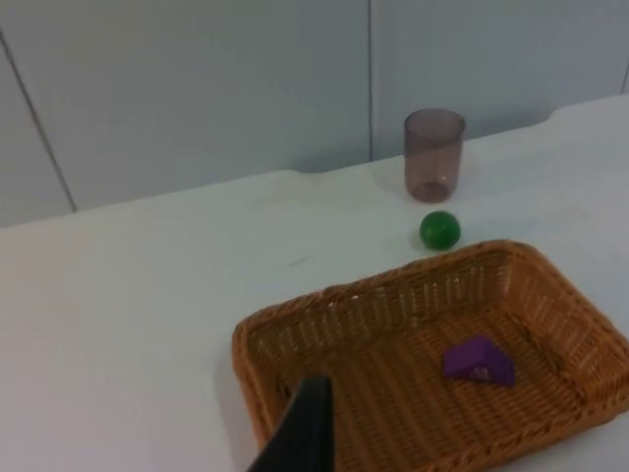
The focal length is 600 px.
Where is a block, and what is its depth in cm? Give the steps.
Pixel: (479, 361)
Opposite edges: (445, 354), (514, 363)
Size in pixels = √((514 − 445)² + (363 − 354)²) = 70 px
Physical size ≈ 6.0 cm
Depth = focal length × physical size / size in pixels = 600 × 6.0 / 70 = 51.4 cm
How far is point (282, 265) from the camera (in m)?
0.681
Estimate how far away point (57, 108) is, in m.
0.705
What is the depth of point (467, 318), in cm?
58.8
